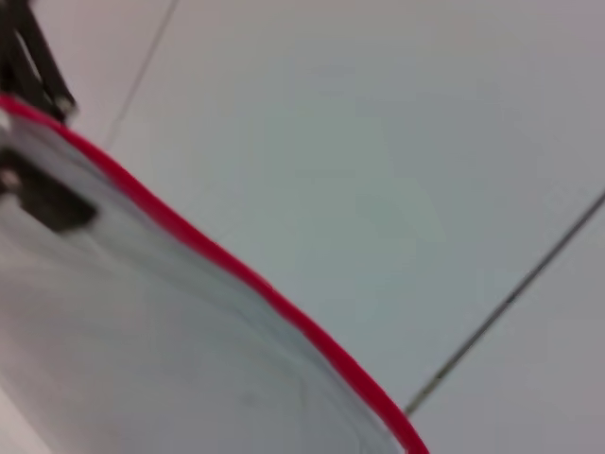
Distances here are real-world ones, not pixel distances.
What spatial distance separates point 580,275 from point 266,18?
282 mm

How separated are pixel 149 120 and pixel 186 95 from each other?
0.049m

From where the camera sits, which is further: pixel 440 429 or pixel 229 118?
pixel 229 118

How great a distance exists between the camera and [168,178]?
48.9 cm

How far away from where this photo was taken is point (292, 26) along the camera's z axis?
1.364ft

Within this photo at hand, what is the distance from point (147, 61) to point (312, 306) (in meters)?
0.275

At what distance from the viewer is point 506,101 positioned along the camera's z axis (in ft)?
1.077

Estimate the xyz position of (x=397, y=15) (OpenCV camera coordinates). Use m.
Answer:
(0.057, -0.136, 0.368)

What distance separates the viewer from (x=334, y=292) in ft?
1.269

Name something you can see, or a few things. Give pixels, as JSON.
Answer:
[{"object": "bag", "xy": [122, 341]}]

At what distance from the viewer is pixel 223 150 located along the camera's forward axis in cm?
45.4

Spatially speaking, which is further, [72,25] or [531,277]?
[72,25]

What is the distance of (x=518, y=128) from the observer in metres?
0.322

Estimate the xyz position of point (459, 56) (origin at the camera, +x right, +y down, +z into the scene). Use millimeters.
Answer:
(91, -104, 347)

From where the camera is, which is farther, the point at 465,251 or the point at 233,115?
the point at 233,115

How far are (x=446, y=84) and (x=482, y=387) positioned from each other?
179 millimetres

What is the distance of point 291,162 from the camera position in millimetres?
414

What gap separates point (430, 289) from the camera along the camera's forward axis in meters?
0.345
